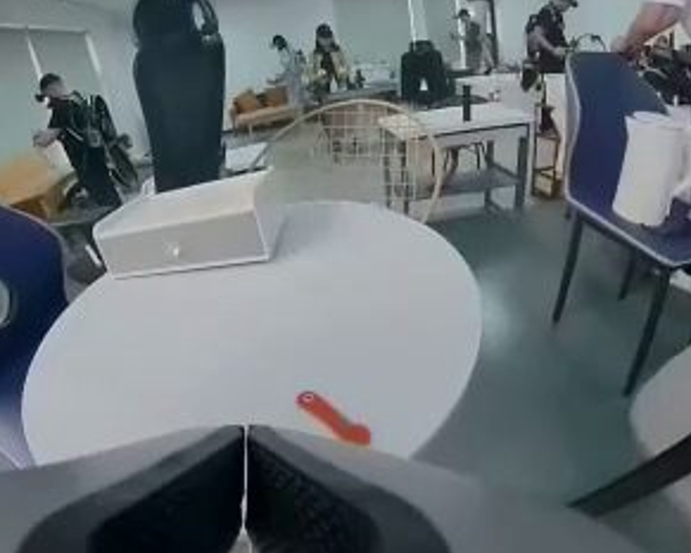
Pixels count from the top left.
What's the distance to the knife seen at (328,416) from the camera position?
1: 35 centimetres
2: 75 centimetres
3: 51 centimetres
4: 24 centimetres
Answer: 4
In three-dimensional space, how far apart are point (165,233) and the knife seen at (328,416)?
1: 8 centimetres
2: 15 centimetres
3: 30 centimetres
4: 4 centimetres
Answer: 3
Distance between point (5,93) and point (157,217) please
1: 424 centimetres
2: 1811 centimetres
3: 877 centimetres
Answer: 1
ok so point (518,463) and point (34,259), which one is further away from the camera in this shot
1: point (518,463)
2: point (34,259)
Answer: 1
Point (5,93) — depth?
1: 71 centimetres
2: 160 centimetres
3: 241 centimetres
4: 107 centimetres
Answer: 3
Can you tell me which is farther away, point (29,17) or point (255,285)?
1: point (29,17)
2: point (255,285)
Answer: 1
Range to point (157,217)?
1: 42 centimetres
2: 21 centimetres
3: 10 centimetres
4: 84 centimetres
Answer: 1
